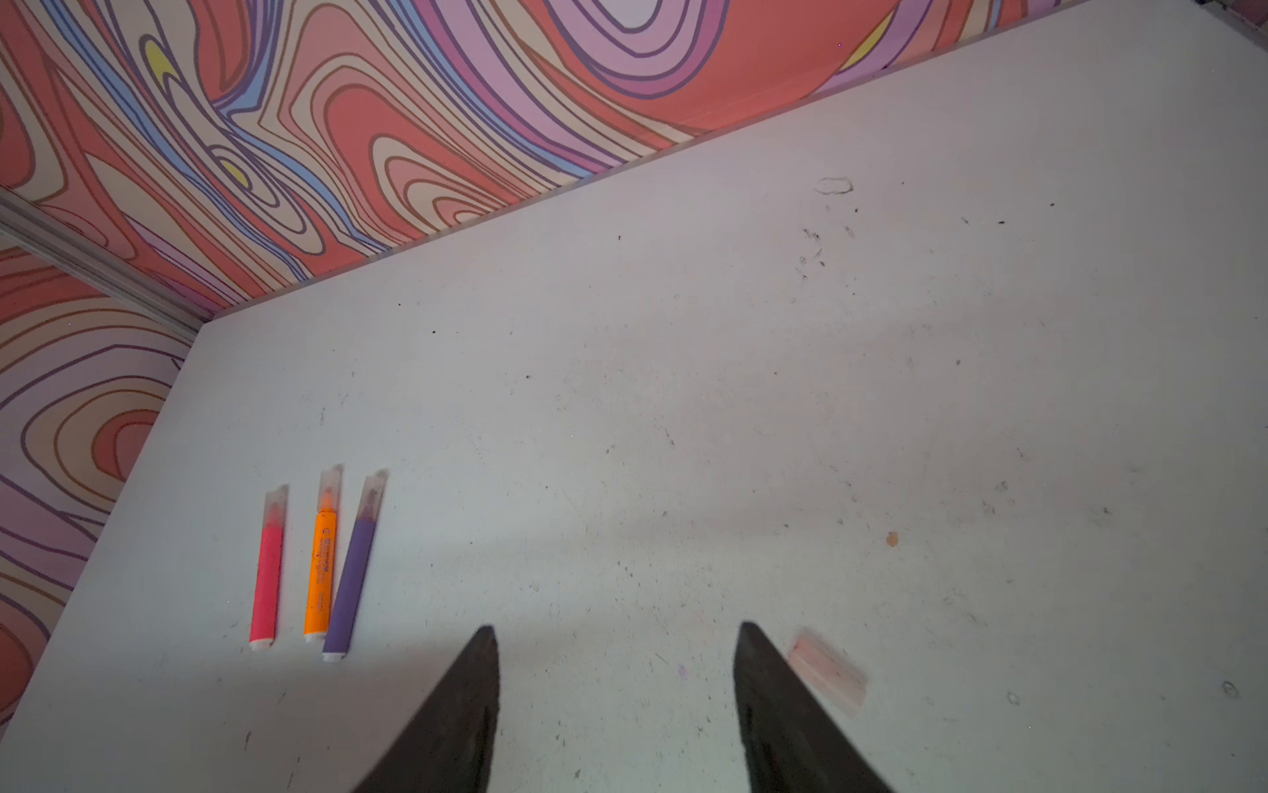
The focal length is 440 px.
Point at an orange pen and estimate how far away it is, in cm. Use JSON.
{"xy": [332, 477], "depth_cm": 42.2}
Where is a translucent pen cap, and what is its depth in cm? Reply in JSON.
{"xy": [372, 493], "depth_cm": 39.1}
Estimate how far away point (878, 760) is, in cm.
21.3
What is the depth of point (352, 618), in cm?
34.4
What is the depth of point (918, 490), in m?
0.256
